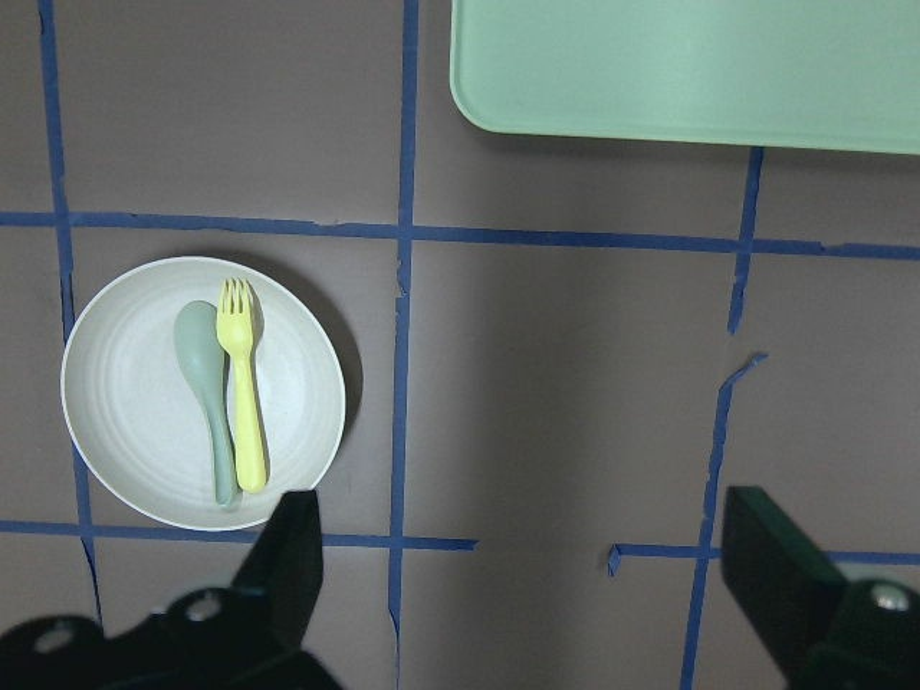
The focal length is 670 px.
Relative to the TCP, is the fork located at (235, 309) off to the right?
No
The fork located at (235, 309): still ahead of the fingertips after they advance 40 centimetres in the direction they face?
No
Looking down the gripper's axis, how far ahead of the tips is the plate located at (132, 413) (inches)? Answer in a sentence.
The approach depth from the fingertips to the plate located at (132, 413) is about 12.4 inches.
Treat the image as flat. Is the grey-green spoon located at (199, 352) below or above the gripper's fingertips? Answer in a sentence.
The grey-green spoon located at (199, 352) appears above the gripper's fingertips in the image.
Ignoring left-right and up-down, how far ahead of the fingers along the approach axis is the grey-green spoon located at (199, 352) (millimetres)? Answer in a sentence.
Counting only the direction the gripper points, the grey-green spoon located at (199, 352) is ahead of the jaw tips by 299 millimetres.
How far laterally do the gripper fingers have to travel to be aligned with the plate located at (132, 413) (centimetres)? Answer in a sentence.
Lining my fingers up with the plate located at (132, 413) takes a sideways move of 26.6 centimetres to the left.
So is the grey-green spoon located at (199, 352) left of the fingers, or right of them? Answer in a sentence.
With respect to the fingers, the grey-green spoon located at (199, 352) is located on the left.
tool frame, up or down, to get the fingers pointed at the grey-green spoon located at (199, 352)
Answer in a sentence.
To aim directly at the grey-green spoon located at (199, 352), the end effector must shift, in its own frame, down.
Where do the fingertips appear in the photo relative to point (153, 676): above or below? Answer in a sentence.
In the photo, the fingertips are above point (153, 676).
